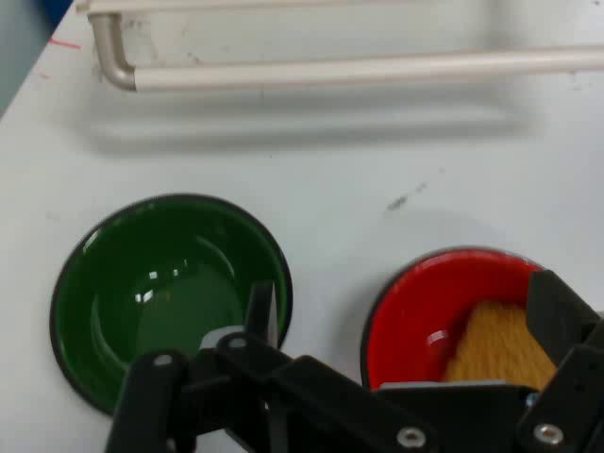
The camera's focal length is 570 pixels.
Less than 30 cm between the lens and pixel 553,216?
nope
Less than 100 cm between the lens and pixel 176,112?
yep
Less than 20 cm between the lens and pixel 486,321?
nope
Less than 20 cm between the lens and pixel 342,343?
nope
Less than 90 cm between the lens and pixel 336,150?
yep
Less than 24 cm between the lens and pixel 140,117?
nope
